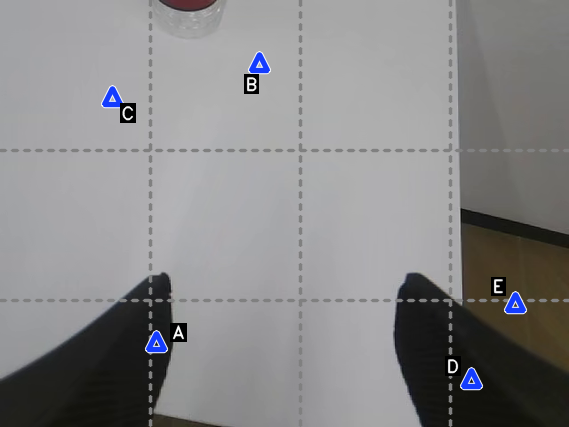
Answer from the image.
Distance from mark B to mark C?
roughly 13.9 cm

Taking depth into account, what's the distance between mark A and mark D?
roughly 6.7 cm

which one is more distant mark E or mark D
mark E

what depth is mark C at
roughly 37.7 cm

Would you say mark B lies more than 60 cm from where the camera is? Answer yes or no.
no

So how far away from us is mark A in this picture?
roughly 10.1 cm

